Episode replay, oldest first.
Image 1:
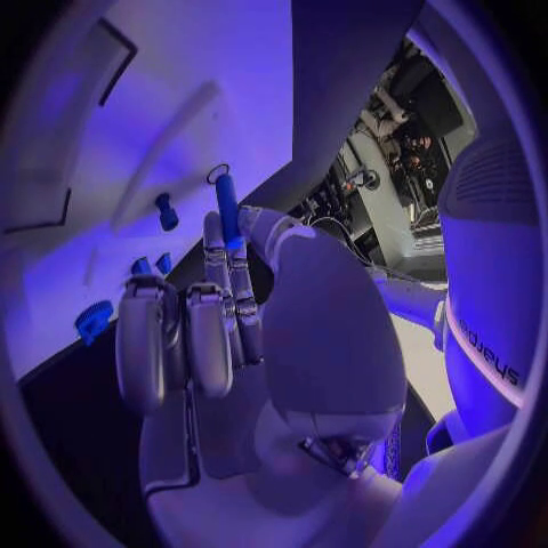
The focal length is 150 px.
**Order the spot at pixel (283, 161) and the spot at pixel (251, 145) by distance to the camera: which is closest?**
the spot at pixel (251, 145)

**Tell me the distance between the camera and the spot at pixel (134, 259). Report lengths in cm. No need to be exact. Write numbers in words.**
twelve centimetres

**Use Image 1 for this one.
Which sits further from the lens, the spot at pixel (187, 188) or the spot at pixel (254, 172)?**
the spot at pixel (254, 172)

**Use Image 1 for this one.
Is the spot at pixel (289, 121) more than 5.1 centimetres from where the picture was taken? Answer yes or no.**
yes

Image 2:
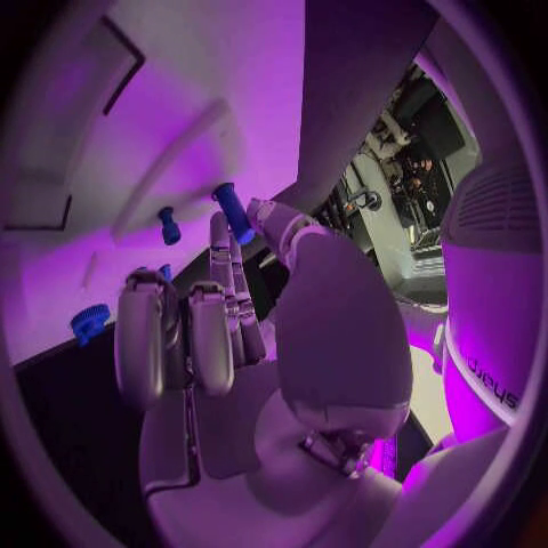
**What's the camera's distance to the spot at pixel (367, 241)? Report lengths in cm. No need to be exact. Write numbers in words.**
one hundred forty-three centimetres

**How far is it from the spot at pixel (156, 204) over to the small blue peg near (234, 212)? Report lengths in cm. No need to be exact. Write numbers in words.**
six centimetres

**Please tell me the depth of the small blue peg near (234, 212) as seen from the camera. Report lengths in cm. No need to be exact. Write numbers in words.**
eleven centimetres

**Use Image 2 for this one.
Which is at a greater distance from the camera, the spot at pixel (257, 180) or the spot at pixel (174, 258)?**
the spot at pixel (174, 258)

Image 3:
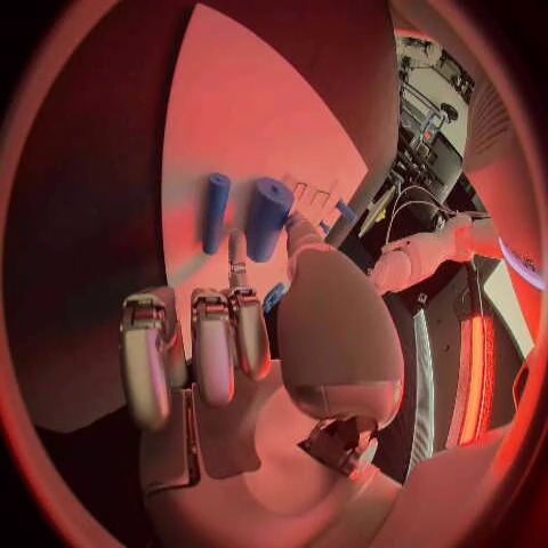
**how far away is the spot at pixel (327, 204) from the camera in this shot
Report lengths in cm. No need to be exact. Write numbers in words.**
twenty-five centimetres

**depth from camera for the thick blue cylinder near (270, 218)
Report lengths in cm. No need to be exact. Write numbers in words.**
twelve centimetres

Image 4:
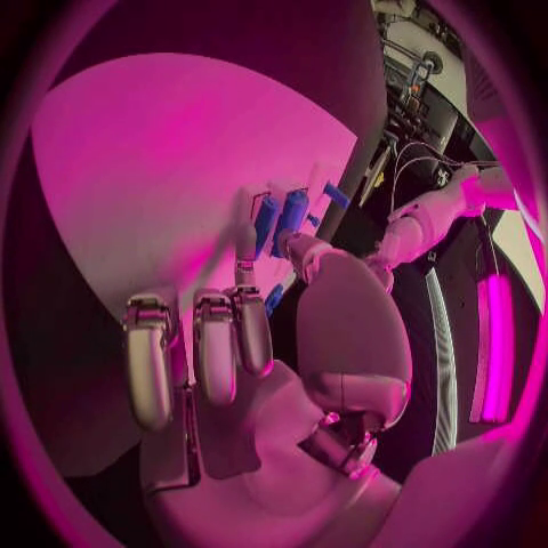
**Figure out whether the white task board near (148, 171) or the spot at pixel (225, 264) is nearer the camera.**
the white task board near (148, 171)

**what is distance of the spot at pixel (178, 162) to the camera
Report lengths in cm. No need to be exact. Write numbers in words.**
six centimetres

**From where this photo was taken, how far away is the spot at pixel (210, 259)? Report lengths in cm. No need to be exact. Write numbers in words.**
thirteen centimetres

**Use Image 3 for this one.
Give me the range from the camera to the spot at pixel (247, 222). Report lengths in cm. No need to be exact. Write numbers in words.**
fifteen centimetres

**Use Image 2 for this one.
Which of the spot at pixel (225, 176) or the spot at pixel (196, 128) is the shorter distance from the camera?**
the spot at pixel (196, 128)

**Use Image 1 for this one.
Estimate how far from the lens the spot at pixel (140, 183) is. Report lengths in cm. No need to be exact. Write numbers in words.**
seven centimetres

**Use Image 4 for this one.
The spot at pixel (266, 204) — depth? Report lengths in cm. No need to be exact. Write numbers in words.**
eleven centimetres

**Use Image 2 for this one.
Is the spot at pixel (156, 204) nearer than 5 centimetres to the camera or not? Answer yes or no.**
no

